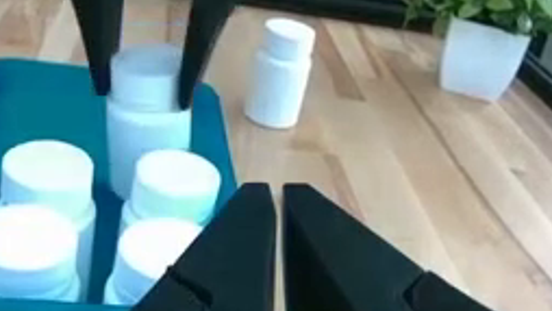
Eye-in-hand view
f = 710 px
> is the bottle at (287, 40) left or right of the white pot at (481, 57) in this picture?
left
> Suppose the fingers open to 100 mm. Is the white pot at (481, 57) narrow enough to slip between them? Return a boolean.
true
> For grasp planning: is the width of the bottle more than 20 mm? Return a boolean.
true
